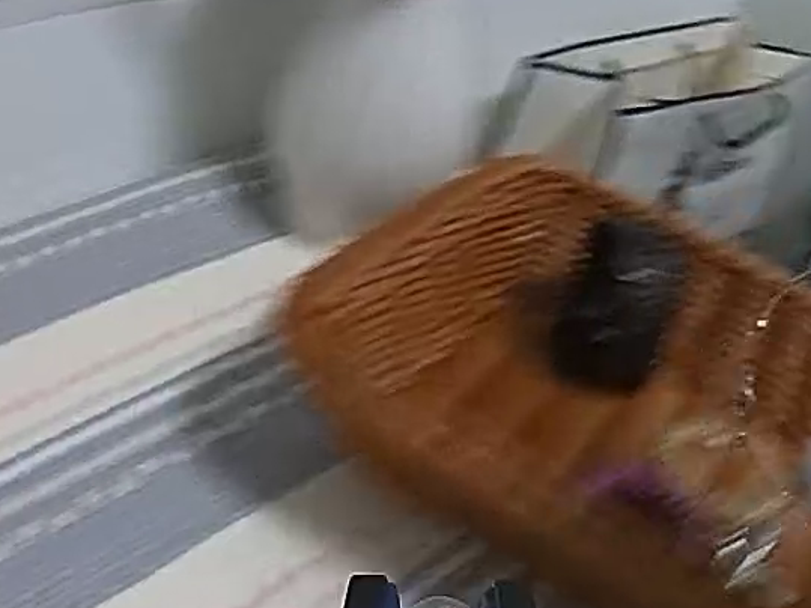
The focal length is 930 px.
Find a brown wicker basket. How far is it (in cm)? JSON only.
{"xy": [413, 331], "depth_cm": 36.3}
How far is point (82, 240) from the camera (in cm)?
39.2
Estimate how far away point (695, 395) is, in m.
0.393
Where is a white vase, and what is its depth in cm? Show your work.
Position in the image: (372, 115)
Edge pixels: (291, 56), (479, 105)
Apparent size = sqrt((479 - 291)^2 + (105 - 56)^2) = 194 px
Actual size ≈ 8.7 cm
Depth = focal length * actual size / apparent size = 930 * 8.7 / 194 = 41.7 cm
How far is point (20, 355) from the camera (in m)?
0.340
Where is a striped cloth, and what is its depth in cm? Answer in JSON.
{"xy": [54, 447], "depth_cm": 31.5}
